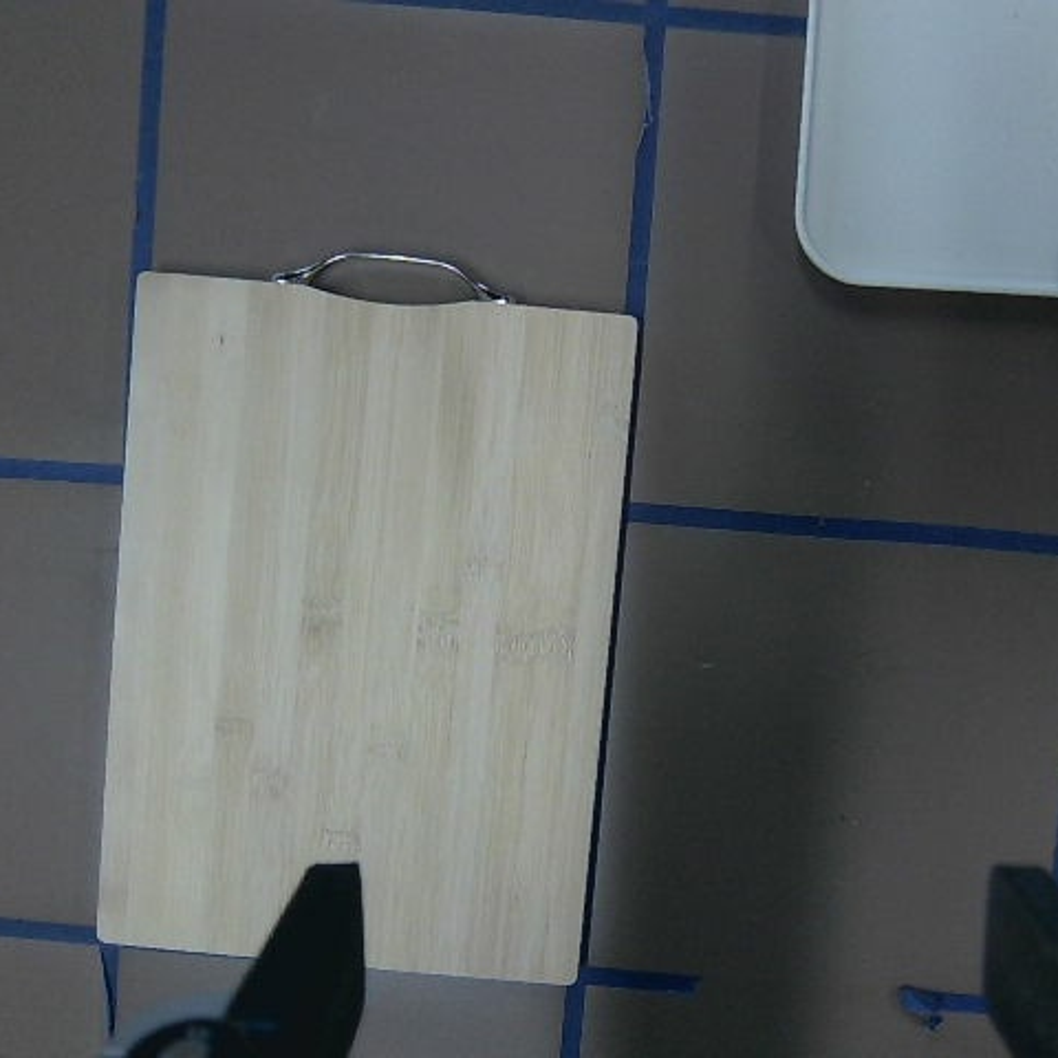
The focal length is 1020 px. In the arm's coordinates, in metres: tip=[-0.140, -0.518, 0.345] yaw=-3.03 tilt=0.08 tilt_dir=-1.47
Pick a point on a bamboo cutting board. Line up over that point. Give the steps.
Bamboo cutting board: pixel (375, 490)
Where the gripper would land: (616, 627)
Offset right in the image ≈ -0.116 m
Offset up in the image ≈ 0.071 m
Image right, in the arm's axes = (cos(yaw), sin(yaw)) = (cos(-3.03), sin(-3.03)) = (-0.994, -0.111)
Image up, in the arm's axes = (-sin(yaw), cos(yaw)) = (0.111, -0.994)
Move = offset right × image right + offset up × image up = -0.116 × (-0.994, -0.111) + 0.071 × (0.111, -0.994) = (0.123, -0.058) m
Goal = tip + move = (-0.140, -0.518) + (0.123, -0.058) = (-0.017, -0.576) m
Length of the move = √(0.123² + (-0.058)²) = 0.136 m
Lined up before moving (within 0.02 m)? 0.136 ≥ 0.02, so no
